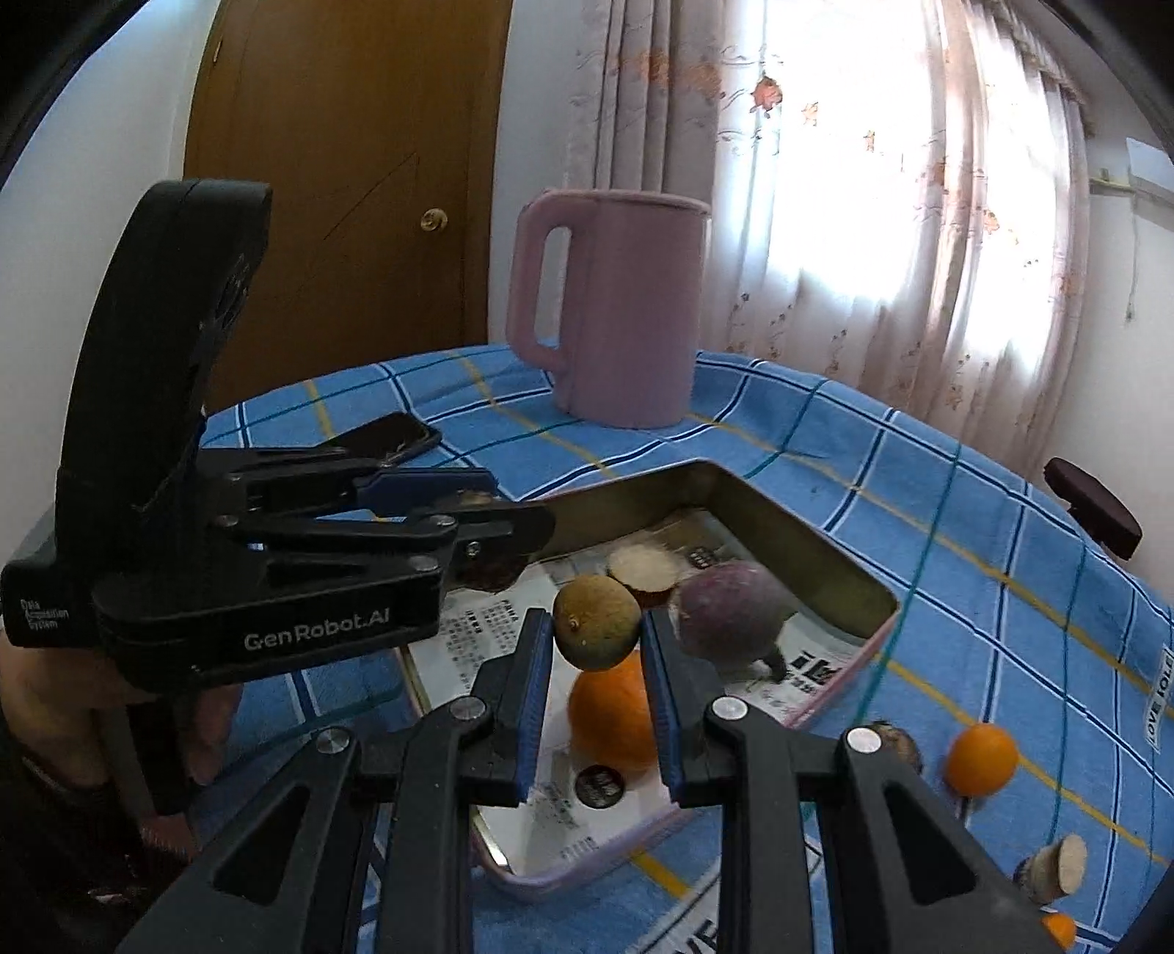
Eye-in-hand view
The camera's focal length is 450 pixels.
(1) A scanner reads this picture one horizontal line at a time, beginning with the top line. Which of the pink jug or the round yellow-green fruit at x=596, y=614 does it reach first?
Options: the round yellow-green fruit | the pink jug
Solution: the pink jug
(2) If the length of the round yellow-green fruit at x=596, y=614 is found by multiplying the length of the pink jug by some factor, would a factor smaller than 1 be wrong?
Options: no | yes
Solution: no
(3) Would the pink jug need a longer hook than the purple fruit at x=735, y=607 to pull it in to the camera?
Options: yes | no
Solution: yes
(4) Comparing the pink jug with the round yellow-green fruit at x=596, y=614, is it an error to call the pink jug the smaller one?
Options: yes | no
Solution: yes
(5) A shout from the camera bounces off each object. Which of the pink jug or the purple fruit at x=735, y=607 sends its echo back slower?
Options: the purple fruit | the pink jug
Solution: the pink jug
